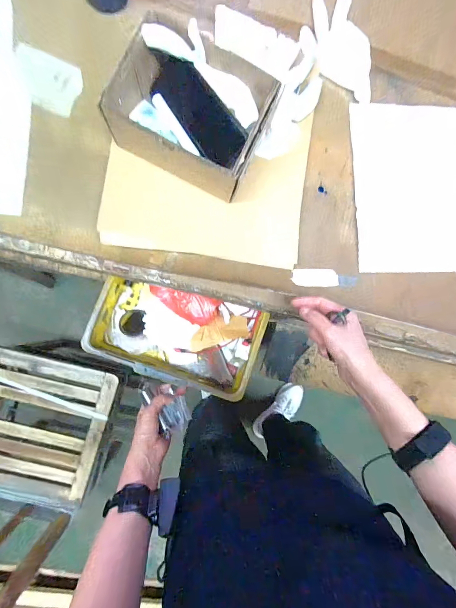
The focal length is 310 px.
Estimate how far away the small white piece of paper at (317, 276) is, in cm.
51.4
